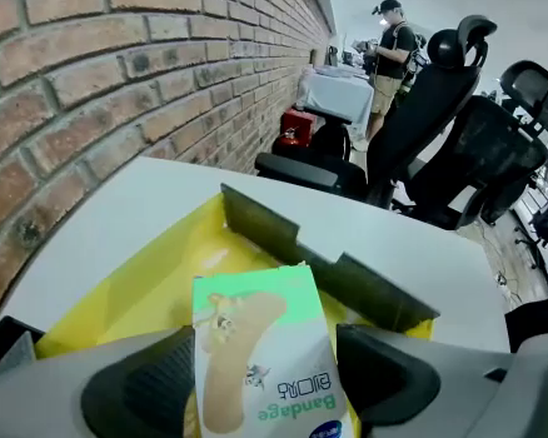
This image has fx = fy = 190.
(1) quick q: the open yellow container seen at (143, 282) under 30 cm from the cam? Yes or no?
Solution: yes
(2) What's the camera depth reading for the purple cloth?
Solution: There isn't a purple cloth in this view.
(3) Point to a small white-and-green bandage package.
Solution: (260, 357)
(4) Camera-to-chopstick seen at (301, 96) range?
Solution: I can't tell, because I don't see any chopstick.
